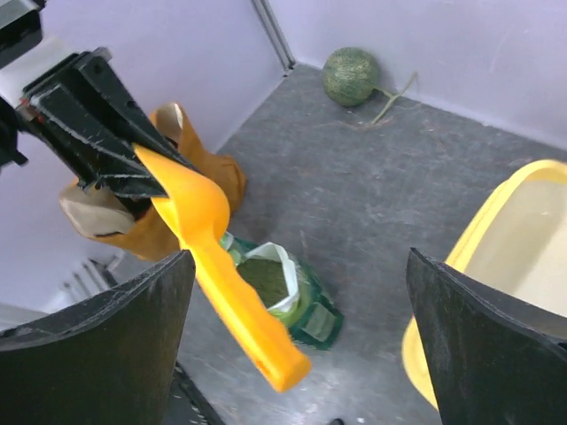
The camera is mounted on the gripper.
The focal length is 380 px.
Estimate how far from the lens pixel 37,48 is.
A) 274 mm
B) 432 mm
Answer: A
how far between pixel 476,50 and pixel 56,108
A) 318 mm
B) 625 mm
Answer: B
800 mm — is pixel 547,203 closer than that to the camera?
A) No
B) Yes
Answer: B
Is the distance from the camera to pixel 44,112 greater than the distance to pixel 476,50?
A) No
B) Yes
Answer: A
What's the camera's distance to pixel 136,150?
A) 141 mm
B) 294 mm
Answer: B
Range to pixel 56,108?
A) 270 mm
B) 1548 mm
C) 865 mm
D) 483 mm
Answer: A
How far is pixel 299,197 from me, looking through this camera?
A) 792 mm
B) 1288 mm
Answer: A
